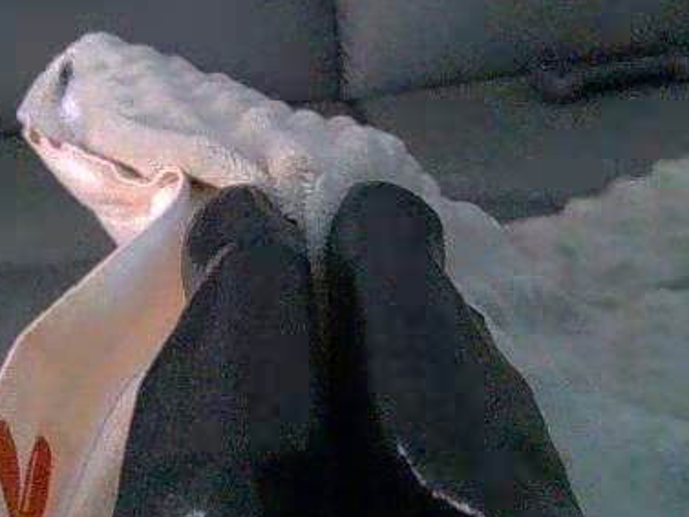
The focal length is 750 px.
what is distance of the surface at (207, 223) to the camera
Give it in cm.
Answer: 9.0 centimetres
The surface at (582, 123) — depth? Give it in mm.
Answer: 848 millimetres
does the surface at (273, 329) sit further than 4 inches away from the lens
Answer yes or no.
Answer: No
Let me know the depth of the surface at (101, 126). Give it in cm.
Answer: 13.6 centimetres
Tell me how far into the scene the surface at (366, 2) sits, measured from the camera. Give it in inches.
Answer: 36.4 inches
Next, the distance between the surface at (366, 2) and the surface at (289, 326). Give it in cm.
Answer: 91.8 centimetres
